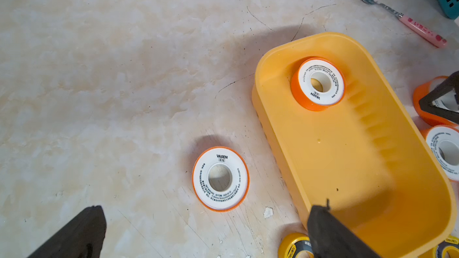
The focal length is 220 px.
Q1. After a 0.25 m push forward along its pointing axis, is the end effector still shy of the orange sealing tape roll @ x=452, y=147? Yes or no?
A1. No.

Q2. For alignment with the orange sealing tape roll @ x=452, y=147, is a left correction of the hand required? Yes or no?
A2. No.

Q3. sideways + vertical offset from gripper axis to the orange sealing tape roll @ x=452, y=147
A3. 0.344 m right / 0.106 m down.

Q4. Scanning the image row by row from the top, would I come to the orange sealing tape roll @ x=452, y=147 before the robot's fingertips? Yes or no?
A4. Yes.

